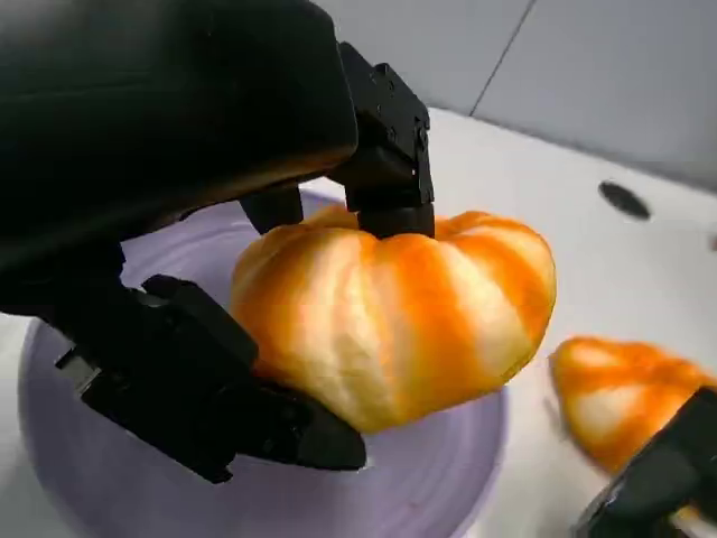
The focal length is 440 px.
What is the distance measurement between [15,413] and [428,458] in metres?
0.159

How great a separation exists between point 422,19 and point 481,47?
5.5 centimetres

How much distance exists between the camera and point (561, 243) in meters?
0.331

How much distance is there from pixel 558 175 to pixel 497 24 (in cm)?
14.1

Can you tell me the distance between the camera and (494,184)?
36.0 centimetres

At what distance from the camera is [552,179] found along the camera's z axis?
39.4cm

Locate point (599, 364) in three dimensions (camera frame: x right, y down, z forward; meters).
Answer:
(0.120, 0.048, 0.224)

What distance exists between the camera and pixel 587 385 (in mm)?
217

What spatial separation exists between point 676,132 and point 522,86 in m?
0.160

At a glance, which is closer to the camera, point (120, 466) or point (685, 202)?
point (120, 466)

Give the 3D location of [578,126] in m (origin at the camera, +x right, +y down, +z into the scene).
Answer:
(0.205, -0.139, 0.420)

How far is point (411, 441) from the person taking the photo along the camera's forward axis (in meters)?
0.191

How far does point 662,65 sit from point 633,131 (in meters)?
0.063

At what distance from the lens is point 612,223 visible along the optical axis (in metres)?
0.374

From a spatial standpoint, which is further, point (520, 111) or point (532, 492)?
point (520, 111)

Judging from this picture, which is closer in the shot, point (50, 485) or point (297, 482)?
point (50, 485)

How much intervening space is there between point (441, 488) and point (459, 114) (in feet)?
1.143

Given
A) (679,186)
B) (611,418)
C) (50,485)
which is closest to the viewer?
(50,485)

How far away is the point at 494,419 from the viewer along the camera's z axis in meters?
0.190

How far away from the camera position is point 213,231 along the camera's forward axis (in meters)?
0.225

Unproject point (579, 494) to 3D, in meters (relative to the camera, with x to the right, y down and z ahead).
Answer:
(0.098, 0.103, 0.199)

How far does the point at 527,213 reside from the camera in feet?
1.132

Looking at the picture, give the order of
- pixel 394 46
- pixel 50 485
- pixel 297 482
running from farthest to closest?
pixel 394 46 → pixel 297 482 → pixel 50 485
